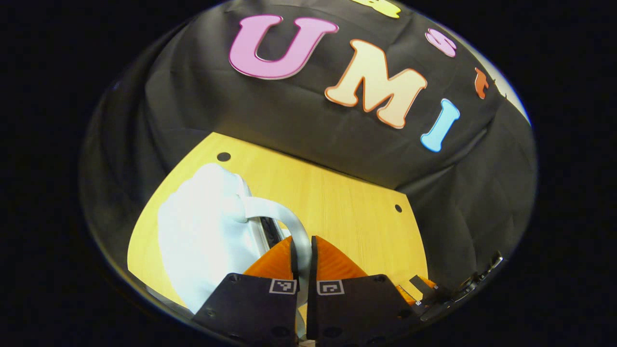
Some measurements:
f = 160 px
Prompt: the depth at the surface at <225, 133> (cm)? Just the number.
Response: 56.2

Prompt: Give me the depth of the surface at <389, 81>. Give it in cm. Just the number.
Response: 35.2

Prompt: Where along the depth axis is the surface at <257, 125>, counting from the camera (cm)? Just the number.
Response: 52.5

